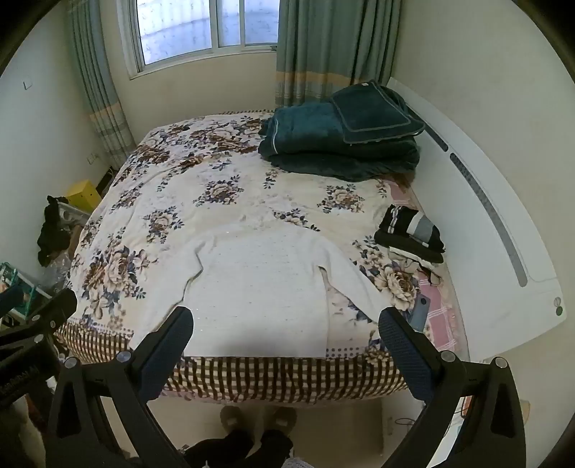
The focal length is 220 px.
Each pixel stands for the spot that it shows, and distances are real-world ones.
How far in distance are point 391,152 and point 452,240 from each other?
1.588 ft

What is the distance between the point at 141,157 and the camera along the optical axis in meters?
1.171

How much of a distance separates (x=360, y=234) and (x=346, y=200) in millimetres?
189

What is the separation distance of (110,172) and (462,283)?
10.135 feet

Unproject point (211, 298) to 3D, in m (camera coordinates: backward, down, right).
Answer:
(-0.681, 0.187, -0.241)

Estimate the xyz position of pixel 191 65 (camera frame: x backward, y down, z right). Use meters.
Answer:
(-1.226, -1.414, -0.753)

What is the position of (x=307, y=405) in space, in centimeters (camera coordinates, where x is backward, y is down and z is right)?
(-56.3, 52.5, 7.0)

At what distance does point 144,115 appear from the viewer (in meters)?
1.514

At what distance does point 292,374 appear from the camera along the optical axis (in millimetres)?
548

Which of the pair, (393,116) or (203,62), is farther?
(203,62)

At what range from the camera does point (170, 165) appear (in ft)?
3.614

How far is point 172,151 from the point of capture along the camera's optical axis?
1.181 meters

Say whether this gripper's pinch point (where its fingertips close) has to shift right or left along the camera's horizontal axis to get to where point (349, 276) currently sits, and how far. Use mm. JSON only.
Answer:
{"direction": "right", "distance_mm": 222}

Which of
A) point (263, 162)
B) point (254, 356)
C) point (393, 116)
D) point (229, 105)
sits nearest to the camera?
point (254, 356)

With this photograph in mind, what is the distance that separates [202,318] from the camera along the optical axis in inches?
25.05

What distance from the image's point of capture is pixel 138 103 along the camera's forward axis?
1401 mm

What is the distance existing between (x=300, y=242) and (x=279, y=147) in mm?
482

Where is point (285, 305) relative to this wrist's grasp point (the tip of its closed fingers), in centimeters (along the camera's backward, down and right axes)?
(-54.6, 16.3, -0.1)

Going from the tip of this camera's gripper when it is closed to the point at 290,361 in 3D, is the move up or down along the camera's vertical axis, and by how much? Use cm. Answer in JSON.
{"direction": "down", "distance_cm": 30.8}

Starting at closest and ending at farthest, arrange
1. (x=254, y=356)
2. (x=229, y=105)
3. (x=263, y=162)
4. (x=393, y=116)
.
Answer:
(x=254, y=356)
(x=393, y=116)
(x=263, y=162)
(x=229, y=105)

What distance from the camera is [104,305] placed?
0.637 m

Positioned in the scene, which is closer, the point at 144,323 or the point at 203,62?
the point at 144,323

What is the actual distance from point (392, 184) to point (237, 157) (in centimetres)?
84.7

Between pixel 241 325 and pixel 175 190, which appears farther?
pixel 175 190

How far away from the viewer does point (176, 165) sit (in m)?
1.099

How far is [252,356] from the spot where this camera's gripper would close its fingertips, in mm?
542

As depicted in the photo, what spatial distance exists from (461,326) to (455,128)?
2.912 feet
